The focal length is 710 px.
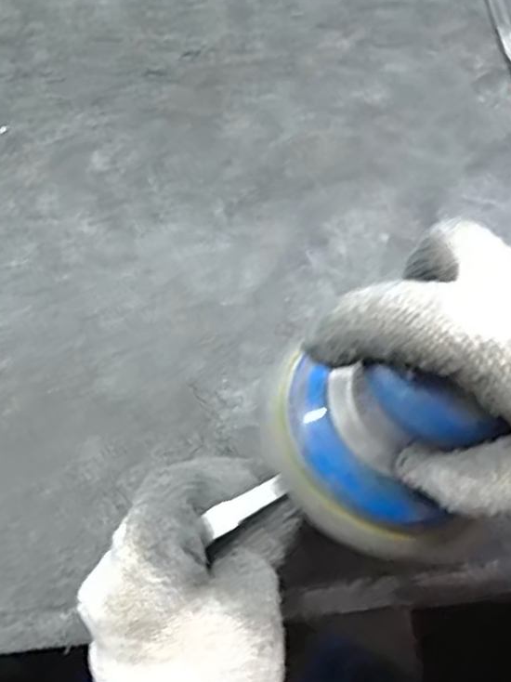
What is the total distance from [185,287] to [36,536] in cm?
16.3

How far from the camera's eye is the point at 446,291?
25.9 centimetres

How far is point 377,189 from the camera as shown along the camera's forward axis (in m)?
0.45

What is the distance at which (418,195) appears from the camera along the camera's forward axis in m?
0.46

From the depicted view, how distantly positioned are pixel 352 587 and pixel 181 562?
11.4cm

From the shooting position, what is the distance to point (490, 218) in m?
0.45

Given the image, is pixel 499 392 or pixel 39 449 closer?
pixel 499 392

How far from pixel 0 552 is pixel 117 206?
0.22 metres

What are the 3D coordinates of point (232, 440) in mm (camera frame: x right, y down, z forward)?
(-13, 55, 383)

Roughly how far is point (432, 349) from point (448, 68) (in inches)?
12.42

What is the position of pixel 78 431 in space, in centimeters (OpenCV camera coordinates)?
(-9.7, 5.0, 38.0)

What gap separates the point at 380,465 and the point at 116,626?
0.409 ft

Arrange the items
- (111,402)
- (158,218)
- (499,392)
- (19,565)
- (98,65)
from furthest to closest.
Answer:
(98,65), (158,218), (111,402), (19,565), (499,392)

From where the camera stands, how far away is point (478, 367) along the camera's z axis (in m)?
0.24

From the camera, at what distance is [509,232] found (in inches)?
17.82

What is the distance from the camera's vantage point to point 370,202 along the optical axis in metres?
0.45

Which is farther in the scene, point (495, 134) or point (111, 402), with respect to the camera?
point (495, 134)

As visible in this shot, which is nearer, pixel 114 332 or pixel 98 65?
pixel 114 332

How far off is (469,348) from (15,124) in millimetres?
347

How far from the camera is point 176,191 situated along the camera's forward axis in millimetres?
446

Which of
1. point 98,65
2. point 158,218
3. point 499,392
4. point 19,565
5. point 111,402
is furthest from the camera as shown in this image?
point 98,65

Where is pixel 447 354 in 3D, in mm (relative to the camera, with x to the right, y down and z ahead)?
(64, 5, 247)

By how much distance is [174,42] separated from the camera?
1.629ft
